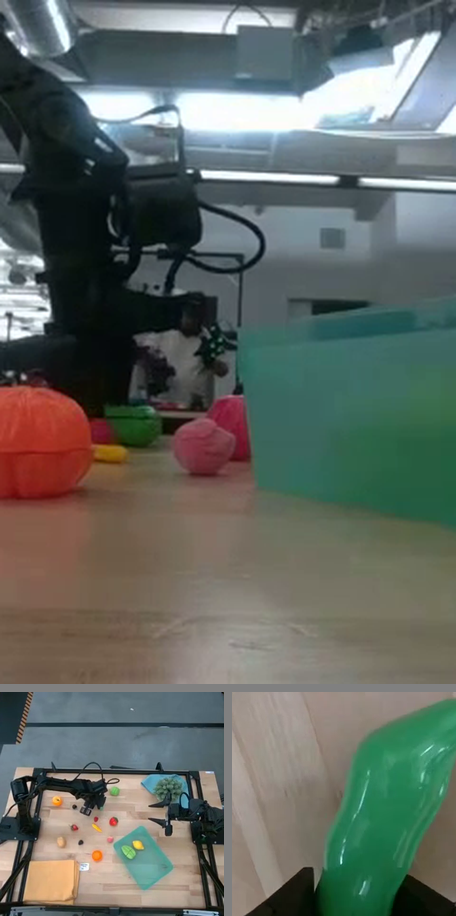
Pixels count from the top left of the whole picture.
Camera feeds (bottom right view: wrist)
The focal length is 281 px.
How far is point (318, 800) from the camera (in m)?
0.109
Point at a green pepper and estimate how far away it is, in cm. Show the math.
Position in the image: (393, 837)
Endpoints: (339, 811), (418, 844)
Span in the image = √((418 - 339)² + (844 - 811)²) = 86 px
Physical span ≈ 2.4 cm
Depth = focal length · physical span / span in the image = 281 · 2.4 / 86 = 7.8 cm
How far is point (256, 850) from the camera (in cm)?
12.1
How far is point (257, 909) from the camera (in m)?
0.069
